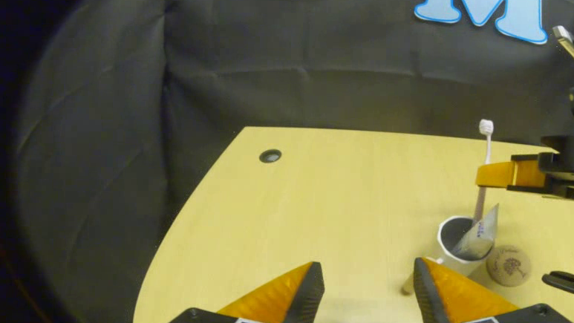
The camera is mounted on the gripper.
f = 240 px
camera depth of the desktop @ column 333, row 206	0.423m
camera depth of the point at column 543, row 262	0.183m
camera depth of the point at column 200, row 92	0.743m
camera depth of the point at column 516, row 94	0.413m
